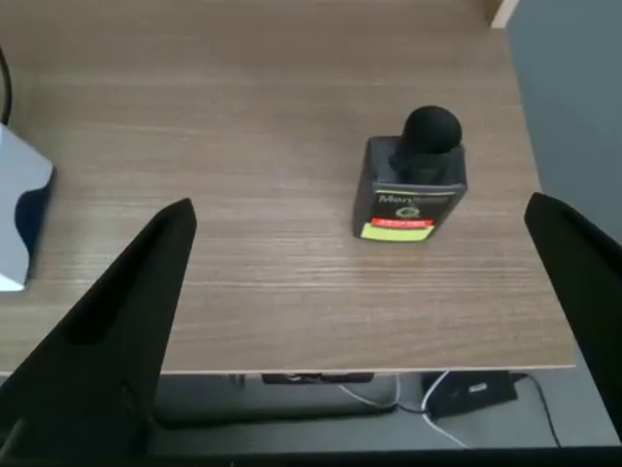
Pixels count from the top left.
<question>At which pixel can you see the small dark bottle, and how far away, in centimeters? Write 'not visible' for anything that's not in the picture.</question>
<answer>column 415, row 182, 24.6 cm</answer>
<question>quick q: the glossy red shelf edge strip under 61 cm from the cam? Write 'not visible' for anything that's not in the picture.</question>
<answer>not visible</answer>
